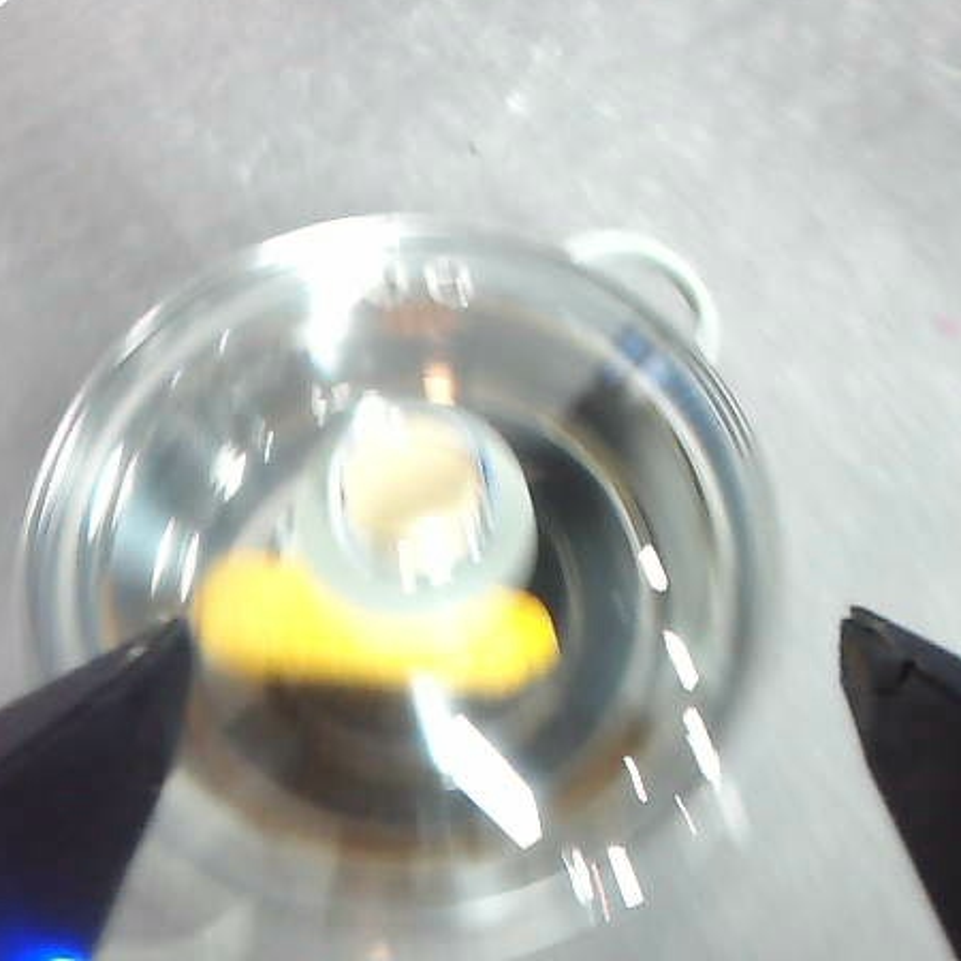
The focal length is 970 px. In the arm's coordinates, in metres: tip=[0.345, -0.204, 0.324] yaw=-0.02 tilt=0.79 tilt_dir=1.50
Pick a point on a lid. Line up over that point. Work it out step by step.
Lid: pixel (396, 554)
Going straight down, the gripper lands at: (484, 819)
Gap right in the image ≈ -0.027 m
Gap up in the image ≈ 0.051 m
Image right, in the arm's axes = (cos(yaw), sin(yaw)) = (cos(-0.02), sin(-0.02)) = (1.000, -0.020)
Image up, in the arm's axes = (-sin(yaw), cos(yaw)) = (0.020, 1.000)
Move = gap right × image right + gap up × image up = -0.027 × (1.000, -0.020) + 0.051 × (0.020, 1.000) = (-0.026, 0.052) m
Target = tip + move = (0.345, -0.204) + (-0.026, 0.052) = (0.319, -0.152) m
Distance to move = √((-0.026)² + 0.052²) = 0.058 m
Lined up before the move (within 0.02 m)? 0.058 ≥ 0.02, so no
